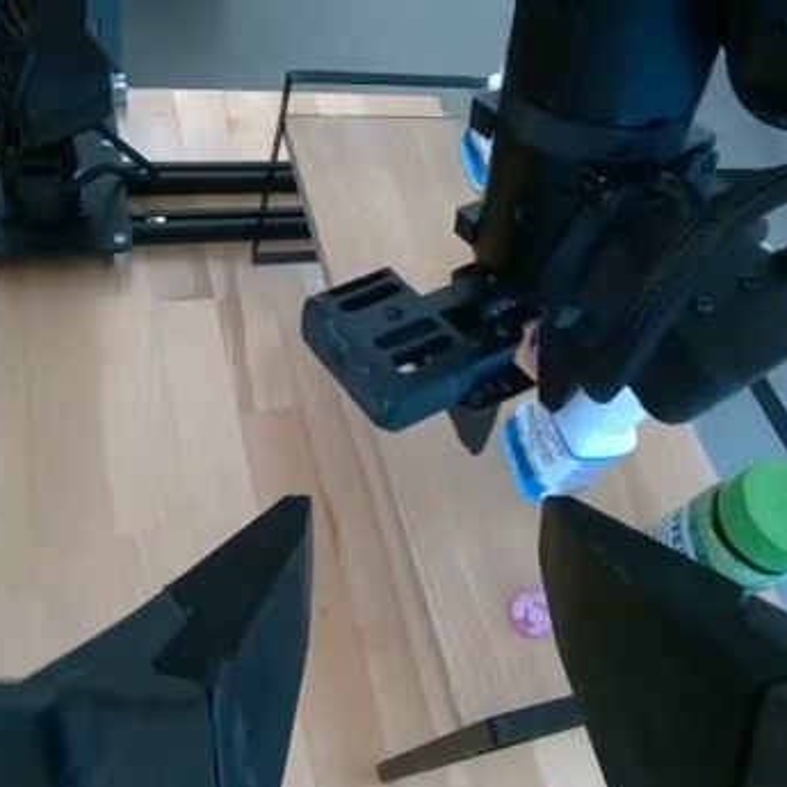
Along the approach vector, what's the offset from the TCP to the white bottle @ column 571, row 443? 23.6 centimeters
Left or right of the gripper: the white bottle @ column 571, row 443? right
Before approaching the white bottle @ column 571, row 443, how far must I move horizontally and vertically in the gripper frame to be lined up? right: 9.7 centimeters, down: 8.9 centimeters
